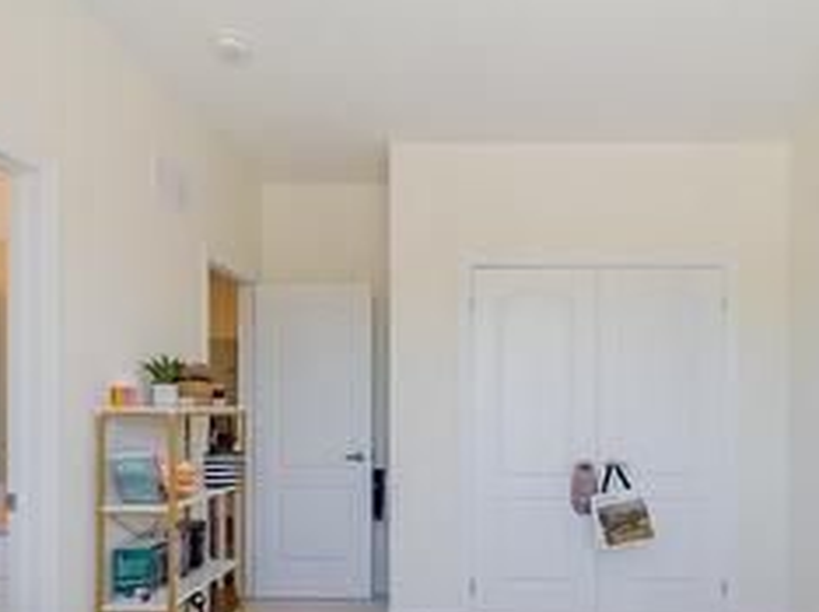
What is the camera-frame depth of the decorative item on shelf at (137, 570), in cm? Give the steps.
Edges: (139, 541), (139, 600)
Real size across the view ≈ 22.0 cm
Size in pixels = 600 − 541 = 59 px
Focal length ≈ 680 px
Depth = focal length × real size / size in pixels = 680 × 22.0 / 59 = 253.6 cm
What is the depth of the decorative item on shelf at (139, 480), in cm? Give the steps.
Edges: (107, 480), (164, 480)
Real size across the view ≈ 20.9 cm
Size in pixels = 164 − 107 = 57 px
Depth = focal length × real size / size in pixels = 680 × 20.9 / 57 = 249.3 cm
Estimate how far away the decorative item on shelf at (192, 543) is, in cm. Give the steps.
Edges: (193, 519), (193, 570)
Real size across the view ≈ 21.5 cm
Size in pixels = 570 − 519 = 51 px
Depth = focal length × real size / size in pixels = 680 × 21.5 / 51 = 286.7 cm
